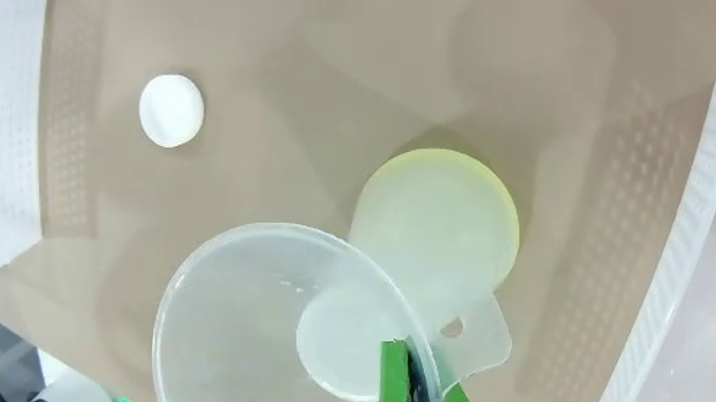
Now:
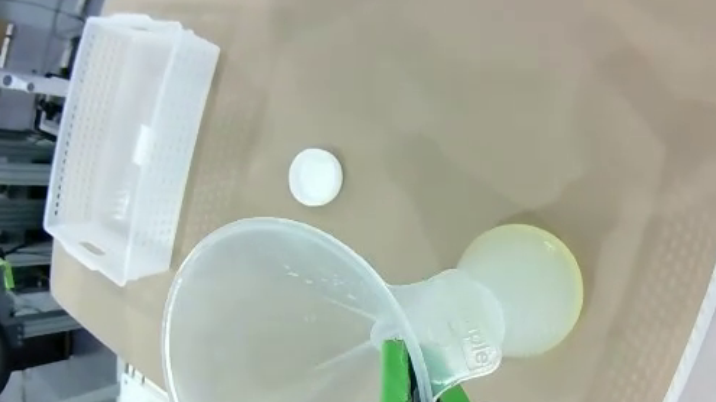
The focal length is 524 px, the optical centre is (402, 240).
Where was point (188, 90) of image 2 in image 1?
[18, 32]
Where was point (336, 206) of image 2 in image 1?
[201, 142]
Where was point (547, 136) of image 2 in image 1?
[458, 29]
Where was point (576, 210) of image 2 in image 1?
[503, 122]
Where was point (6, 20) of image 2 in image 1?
out of view
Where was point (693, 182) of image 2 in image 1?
[655, 82]
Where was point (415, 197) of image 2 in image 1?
[296, 121]
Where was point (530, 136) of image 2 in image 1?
[435, 30]
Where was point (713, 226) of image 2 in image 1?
[681, 136]
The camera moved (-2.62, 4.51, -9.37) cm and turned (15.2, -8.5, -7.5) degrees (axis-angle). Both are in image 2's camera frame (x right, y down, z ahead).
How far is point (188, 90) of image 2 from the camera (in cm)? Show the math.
Same point in image 1: (18, 32)
Lens distortion: too large to triangulate
Depth by eye ≈ 52.0 cm
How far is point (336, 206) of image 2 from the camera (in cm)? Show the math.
Same point in image 1: (201, 142)
Lens distortion: too large to triangulate
Depth by eye ≈ 48.4 cm
